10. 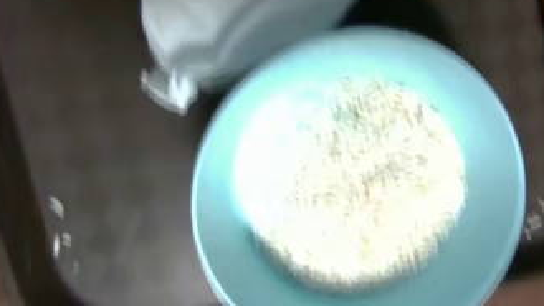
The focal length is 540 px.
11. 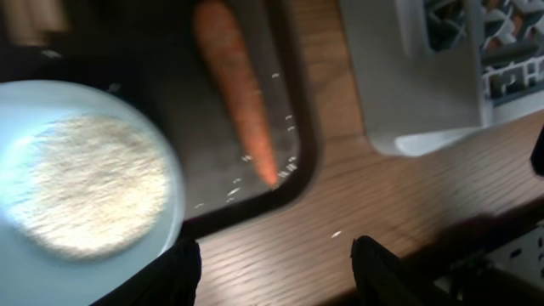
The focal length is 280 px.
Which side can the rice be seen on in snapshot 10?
right

